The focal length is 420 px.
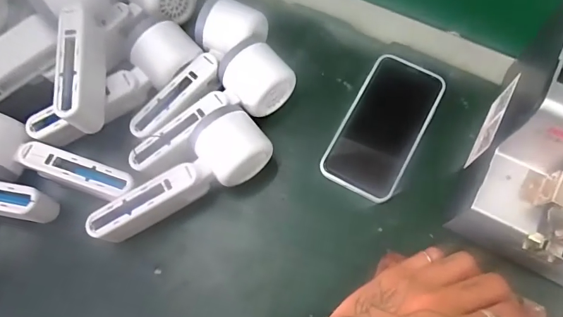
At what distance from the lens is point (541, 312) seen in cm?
30.5

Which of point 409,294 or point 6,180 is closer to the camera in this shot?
point 409,294

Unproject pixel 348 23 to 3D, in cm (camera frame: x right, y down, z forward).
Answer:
(7.3, -14.5, 44.9)

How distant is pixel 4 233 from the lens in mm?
385

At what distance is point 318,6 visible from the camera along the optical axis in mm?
461

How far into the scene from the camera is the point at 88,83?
1.173 feet

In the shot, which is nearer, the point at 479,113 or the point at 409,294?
the point at 409,294

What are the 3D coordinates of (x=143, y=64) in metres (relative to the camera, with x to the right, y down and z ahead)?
(-0.127, -0.086, 0.396)

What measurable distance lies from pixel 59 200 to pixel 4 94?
0.108 metres

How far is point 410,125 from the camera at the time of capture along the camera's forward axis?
0.396 metres

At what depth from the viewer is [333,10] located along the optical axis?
17.98 inches

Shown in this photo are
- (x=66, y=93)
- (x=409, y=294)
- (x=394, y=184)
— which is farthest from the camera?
(x=394, y=184)

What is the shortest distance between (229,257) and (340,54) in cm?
23.7

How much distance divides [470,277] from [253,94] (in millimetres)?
233

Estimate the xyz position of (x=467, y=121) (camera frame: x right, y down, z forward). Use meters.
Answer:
(0.188, -0.037, 0.408)

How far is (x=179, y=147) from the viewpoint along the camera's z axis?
1.237ft

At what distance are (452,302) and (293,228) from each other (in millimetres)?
158

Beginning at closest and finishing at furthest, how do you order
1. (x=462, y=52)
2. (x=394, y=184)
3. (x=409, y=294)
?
(x=409, y=294)
(x=394, y=184)
(x=462, y=52)

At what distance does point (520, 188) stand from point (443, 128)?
120 mm

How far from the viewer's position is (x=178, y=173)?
0.361 metres

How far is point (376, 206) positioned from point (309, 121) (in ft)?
0.350

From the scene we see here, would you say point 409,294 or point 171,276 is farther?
point 171,276

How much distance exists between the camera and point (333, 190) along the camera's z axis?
1.267 ft
